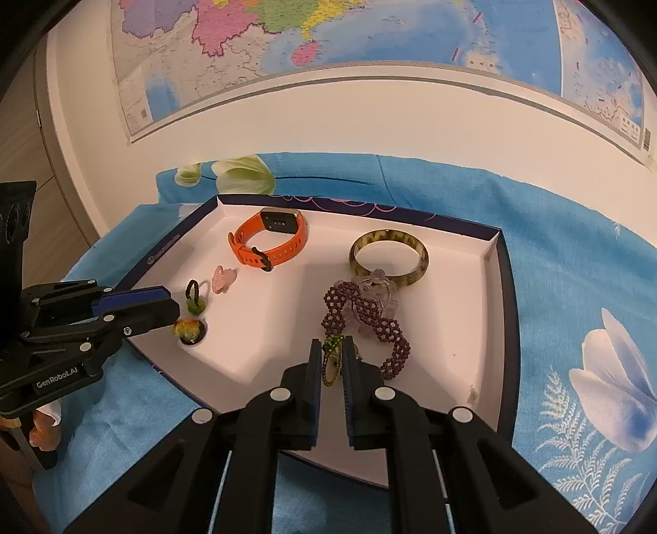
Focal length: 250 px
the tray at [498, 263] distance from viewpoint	16 centimeters
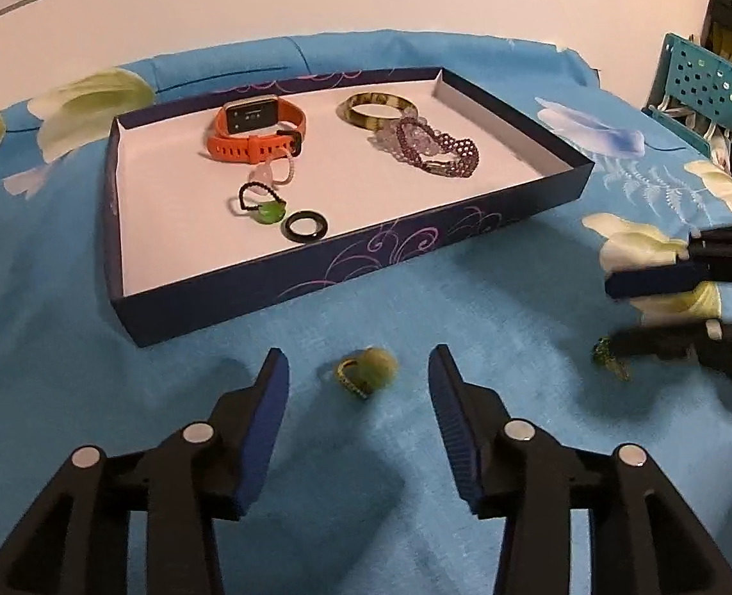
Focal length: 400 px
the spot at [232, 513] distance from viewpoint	7 centimeters
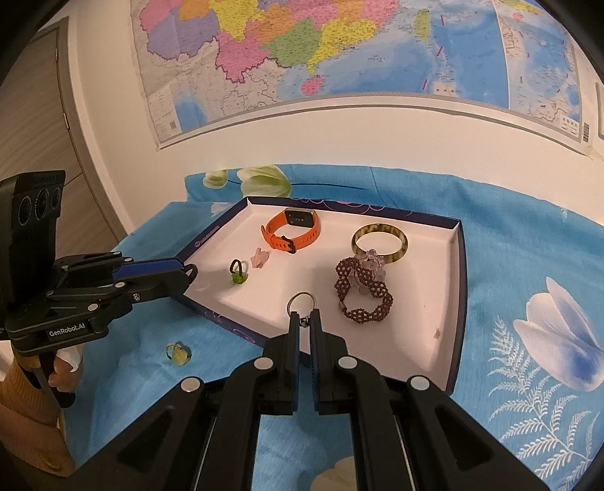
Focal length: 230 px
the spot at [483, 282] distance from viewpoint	17 centimeters
